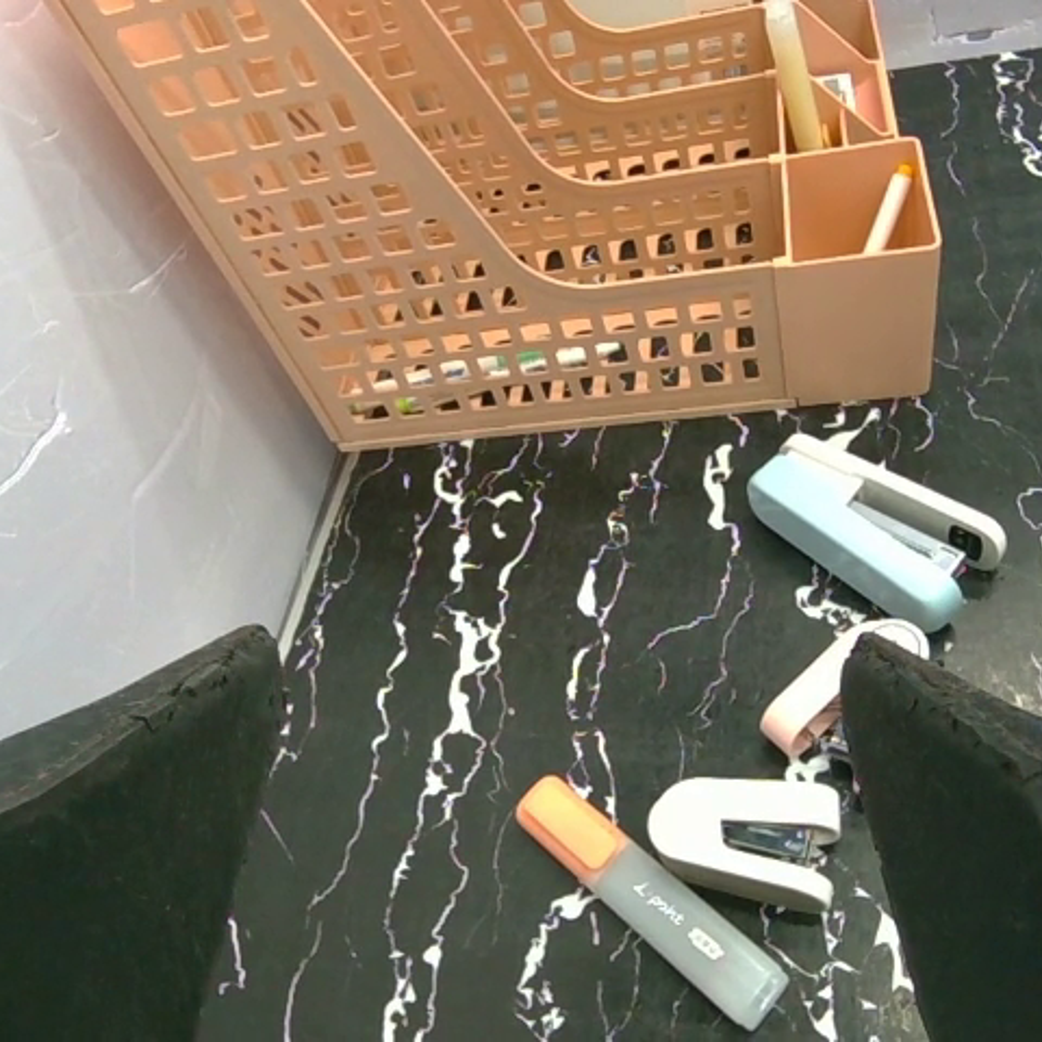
(1) Sliding the stapler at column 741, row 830 straight sideways out of the frame, which way is the shorter trip, right or left?
Solution: right
(2) For someone facing the lens head-on, which arm, left or right, would have to reach across their body to touch the stapler?
Solution: right
